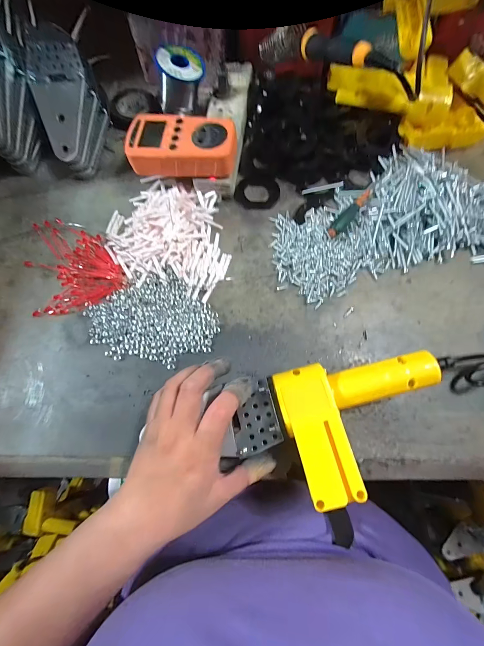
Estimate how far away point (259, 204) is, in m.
0.378
